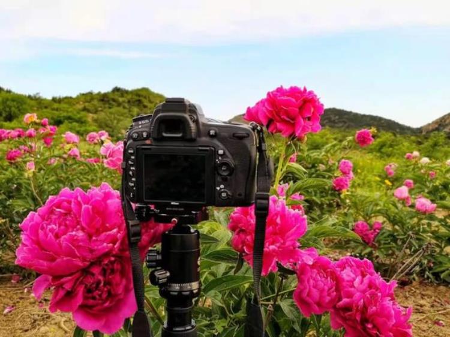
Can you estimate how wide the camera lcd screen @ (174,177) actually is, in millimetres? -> Roughly 68 mm.
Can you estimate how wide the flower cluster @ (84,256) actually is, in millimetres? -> Roughly 152 mm.
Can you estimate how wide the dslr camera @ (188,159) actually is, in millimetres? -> Roughly 144 mm.
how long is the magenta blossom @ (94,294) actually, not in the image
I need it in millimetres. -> Roughly 101 mm.
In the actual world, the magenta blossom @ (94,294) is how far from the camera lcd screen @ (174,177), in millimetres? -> Roughly 156 mm.
